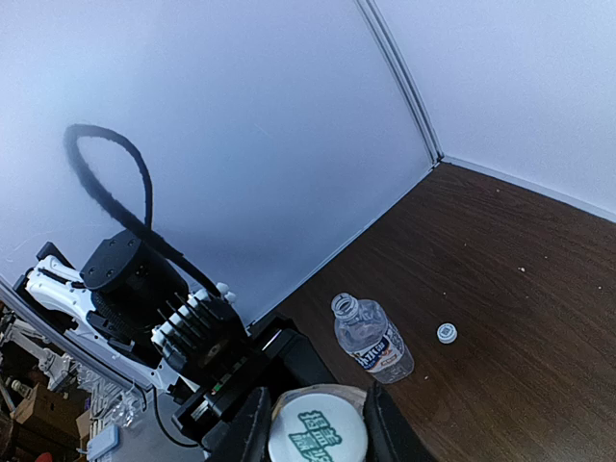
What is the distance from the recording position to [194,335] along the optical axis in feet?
0.405

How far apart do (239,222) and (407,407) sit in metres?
0.472

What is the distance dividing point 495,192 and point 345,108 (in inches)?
14.53

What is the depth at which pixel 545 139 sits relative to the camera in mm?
471

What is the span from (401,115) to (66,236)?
0.794 meters

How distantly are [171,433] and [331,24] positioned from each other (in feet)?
3.103

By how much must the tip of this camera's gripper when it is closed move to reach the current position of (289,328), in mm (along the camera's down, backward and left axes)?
(8, -108, 16)

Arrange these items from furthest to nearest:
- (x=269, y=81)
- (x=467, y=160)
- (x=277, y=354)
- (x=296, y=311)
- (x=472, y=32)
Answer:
(x=467, y=160), (x=296, y=311), (x=269, y=81), (x=472, y=32), (x=277, y=354)

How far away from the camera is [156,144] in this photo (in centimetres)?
54.5

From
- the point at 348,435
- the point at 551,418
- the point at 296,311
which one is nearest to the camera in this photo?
the point at 348,435

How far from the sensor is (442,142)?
76.9cm

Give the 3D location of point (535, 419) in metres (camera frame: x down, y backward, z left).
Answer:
(0.240, -0.297, -0.282)

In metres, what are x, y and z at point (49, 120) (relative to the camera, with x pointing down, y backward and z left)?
(-0.197, -0.436, 0.478)

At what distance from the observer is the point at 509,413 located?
32.4 centimetres

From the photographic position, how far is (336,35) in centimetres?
61.1

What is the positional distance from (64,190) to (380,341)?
601mm

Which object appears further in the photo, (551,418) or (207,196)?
(207,196)

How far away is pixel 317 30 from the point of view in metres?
0.590

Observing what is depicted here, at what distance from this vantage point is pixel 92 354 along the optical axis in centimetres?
61.6

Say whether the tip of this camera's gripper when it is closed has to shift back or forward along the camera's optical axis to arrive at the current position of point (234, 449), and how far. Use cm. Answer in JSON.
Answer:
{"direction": "back", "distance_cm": 3.3}

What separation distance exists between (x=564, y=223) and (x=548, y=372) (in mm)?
276

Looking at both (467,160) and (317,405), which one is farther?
(467,160)

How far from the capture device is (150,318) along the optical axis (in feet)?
0.639

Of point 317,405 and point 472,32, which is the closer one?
point 317,405

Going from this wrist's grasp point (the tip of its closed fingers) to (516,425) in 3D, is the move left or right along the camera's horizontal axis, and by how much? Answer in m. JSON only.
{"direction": "right", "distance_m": 0.257}

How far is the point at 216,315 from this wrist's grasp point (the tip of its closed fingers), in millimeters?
58

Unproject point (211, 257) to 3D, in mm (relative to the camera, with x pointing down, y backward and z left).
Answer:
(60, -667, 214)
